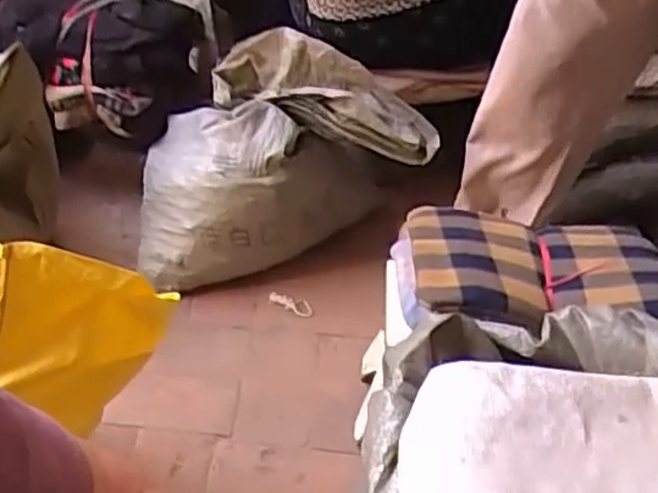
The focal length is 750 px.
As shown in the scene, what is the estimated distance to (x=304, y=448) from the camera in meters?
1.059

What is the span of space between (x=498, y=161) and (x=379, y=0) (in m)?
0.311

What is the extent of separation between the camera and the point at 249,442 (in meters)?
1.058

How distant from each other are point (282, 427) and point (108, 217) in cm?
52.5

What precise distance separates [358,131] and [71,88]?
1.531ft

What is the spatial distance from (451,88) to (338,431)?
627 mm

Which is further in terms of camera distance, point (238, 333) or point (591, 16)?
point (238, 333)

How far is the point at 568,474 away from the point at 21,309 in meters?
0.474

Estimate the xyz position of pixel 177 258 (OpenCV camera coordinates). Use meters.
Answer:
(-0.241, 0.018, 1.183)

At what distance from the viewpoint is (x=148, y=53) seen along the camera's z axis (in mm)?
1218

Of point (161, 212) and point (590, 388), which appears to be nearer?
point (590, 388)

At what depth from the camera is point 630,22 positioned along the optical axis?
3.569 ft

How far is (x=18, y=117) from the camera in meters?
1.044

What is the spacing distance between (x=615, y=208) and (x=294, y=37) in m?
0.704

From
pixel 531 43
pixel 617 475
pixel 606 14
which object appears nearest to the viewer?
pixel 617 475

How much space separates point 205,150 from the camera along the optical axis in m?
1.153

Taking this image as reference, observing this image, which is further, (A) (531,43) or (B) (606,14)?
(A) (531,43)

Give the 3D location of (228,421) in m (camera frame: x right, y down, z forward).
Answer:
(-0.145, 0.254, 1.077)

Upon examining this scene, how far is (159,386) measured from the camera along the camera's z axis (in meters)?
1.098

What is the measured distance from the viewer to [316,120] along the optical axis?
1.185 m

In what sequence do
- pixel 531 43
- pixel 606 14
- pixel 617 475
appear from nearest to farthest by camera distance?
pixel 617 475
pixel 606 14
pixel 531 43

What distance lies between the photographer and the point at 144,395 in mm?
1080

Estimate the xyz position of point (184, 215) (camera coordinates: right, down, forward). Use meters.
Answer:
(-0.224, -0.048, 1.159)
